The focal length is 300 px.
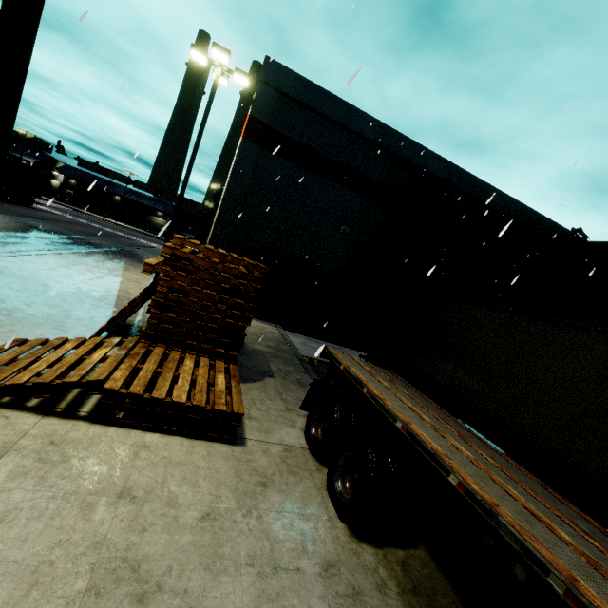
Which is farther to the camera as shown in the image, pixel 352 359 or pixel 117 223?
pixel 117 223

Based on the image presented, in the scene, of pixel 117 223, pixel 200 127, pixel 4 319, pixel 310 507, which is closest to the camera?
pixel 310 507

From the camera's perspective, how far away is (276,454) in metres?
4.86

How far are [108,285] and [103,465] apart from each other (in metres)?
9.54

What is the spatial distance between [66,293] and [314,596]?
31.7 feet

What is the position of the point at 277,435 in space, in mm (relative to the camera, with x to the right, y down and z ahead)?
(-462, 2328, 5379)

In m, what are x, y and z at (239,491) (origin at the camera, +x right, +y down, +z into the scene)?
(-0.81, 2.37, 3.85)

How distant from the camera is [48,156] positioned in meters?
61.7

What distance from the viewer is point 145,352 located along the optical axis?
19.8ft

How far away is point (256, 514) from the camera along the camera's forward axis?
3.60m

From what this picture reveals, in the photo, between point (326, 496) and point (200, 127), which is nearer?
point (326, 496)

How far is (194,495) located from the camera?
3551 mm

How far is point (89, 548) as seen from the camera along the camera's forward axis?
2637mm

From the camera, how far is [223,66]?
41.6 ft

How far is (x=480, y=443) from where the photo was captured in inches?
188

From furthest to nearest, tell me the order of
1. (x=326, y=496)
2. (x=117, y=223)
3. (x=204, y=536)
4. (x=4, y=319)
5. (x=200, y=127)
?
(x=117, y=223)
(x=200, y=127)
(x=4, y=319)
(x=326, y=496)
(x=204, y=536)

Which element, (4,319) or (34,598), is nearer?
(34,598)

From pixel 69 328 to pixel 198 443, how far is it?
14.6 feet

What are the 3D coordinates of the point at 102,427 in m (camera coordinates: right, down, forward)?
(-2.73, 1.66, 4.11)

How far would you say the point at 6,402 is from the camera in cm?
392

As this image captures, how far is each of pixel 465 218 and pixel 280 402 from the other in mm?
15773

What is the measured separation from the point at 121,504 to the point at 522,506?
13.4 feet

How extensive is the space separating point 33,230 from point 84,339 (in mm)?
19184
